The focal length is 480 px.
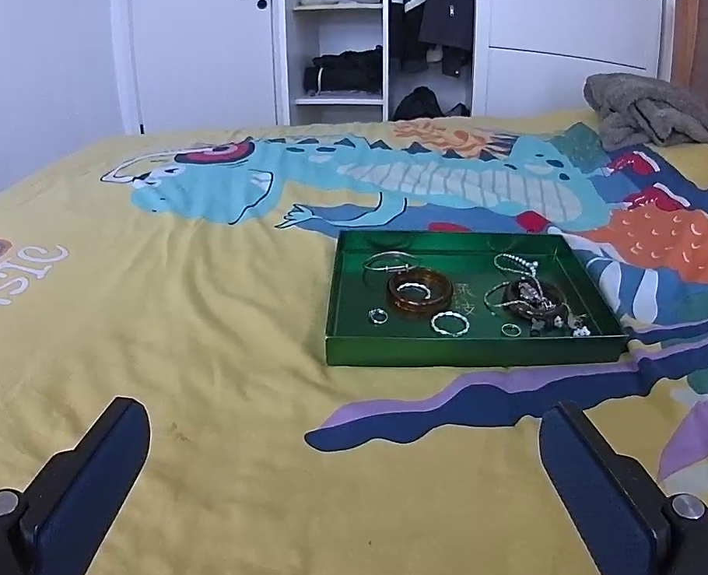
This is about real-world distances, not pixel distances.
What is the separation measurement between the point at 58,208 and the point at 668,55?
194.7cm

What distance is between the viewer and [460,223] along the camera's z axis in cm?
69.1

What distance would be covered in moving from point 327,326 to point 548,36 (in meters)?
1.544

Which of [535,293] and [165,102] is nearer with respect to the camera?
[535,293]

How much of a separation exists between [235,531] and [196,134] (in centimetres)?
121.2

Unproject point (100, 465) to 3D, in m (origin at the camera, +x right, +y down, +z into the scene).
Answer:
(-0.051, 0.037, 0.083)

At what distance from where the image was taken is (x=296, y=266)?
59.5 cm

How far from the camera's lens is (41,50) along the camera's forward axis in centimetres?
167.7

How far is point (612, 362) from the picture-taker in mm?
437

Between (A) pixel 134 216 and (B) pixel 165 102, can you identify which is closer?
(A) pixel 134 216

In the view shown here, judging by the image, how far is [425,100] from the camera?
72.86 inches

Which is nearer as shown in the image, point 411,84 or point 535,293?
point 535,293

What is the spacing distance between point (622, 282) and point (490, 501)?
336mm

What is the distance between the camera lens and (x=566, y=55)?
147.4cm

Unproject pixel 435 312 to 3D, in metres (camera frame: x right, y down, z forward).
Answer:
(0.088, 0.027, 0.514)

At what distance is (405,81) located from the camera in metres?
1.886

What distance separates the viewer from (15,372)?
1.322ft

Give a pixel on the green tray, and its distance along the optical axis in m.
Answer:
(478, 348), 0.438 m
